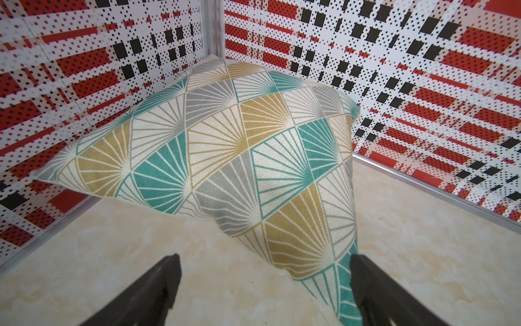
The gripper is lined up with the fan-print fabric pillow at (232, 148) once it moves 35 mm left and 6 mm up.
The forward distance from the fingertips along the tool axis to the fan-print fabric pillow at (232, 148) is 129 mm.
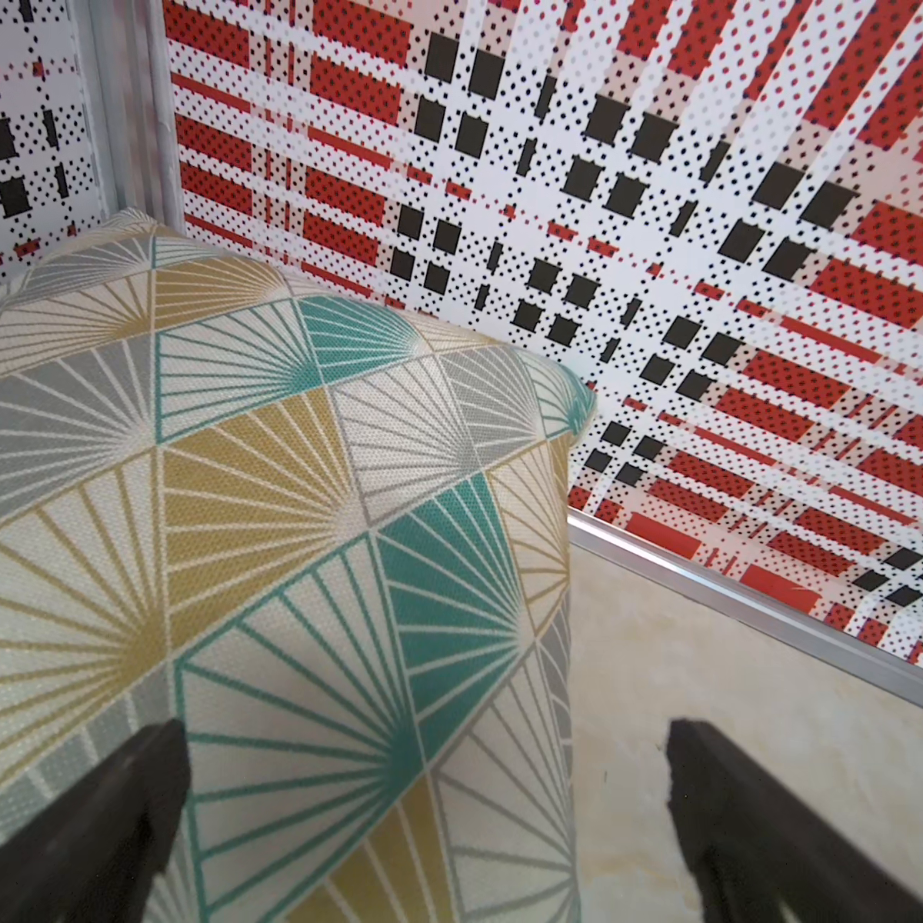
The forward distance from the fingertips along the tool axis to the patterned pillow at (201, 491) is 95 mm.
